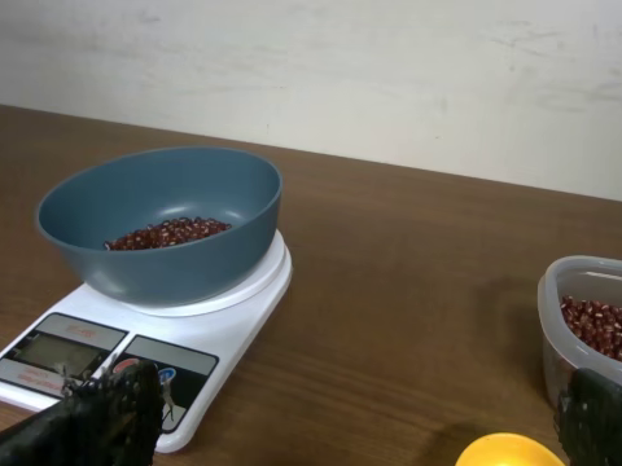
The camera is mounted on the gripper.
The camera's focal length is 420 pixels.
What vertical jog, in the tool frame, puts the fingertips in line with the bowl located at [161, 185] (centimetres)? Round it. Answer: In the end effector's frame, the vertical correction needed to align with the bowl located at [161, 185] is 5 cm down.
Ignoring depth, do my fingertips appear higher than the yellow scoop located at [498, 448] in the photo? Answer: Yes.
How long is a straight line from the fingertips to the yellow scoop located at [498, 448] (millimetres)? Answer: The fingertips are 171 mm from the yellow scoop located at [498, 448].
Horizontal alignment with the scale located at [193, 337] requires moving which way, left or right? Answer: left
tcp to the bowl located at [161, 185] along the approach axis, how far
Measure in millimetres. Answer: Close to 291 mm.
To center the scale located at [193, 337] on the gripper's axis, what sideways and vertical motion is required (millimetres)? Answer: The in-plane displacement from the gripper axis to the scale located at [193, 337] amounts to 124 mm to the left and 120 mm down.
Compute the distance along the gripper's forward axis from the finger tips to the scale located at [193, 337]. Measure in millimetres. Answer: About 167 mm, forward only.
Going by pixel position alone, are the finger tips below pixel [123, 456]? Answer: No.
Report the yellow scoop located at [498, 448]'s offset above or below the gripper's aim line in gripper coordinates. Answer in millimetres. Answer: The up/down offset of the yellow scoop located at [498, 448] from the tool axis, in the end effector's frame, is 129 mm down.
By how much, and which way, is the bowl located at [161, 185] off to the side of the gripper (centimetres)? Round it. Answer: Estimate: 19 cm to the left.
